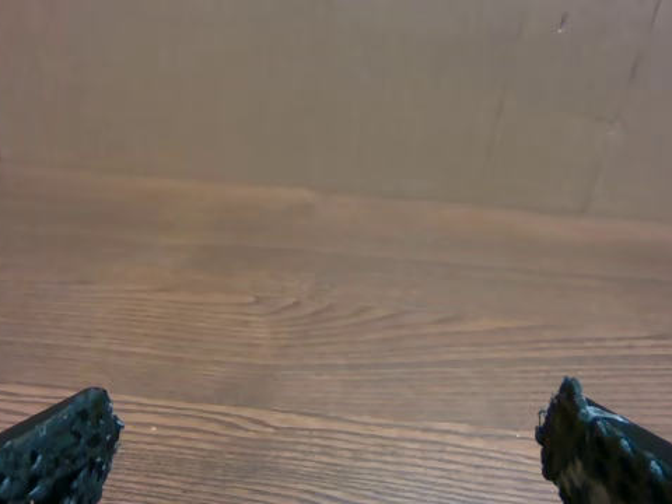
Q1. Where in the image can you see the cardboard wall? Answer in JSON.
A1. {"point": [338, 84]}

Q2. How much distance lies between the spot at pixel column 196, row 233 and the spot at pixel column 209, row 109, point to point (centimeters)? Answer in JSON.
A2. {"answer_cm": 18.7}

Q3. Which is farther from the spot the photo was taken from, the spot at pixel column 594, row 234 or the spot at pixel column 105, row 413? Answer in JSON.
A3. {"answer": "spot at pixel column 594, row 234"}

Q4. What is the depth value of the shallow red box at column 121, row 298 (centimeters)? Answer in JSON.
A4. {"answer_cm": null}

